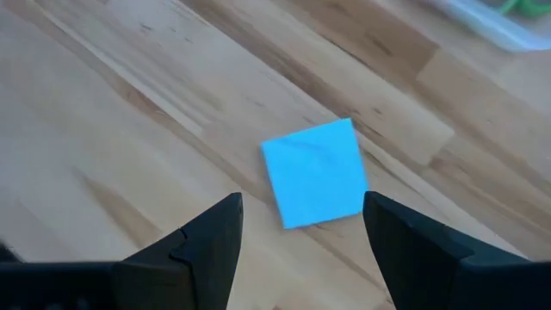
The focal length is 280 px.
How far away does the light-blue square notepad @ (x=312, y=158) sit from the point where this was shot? About 23.0 cm
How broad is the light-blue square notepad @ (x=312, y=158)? About 7.6 cm
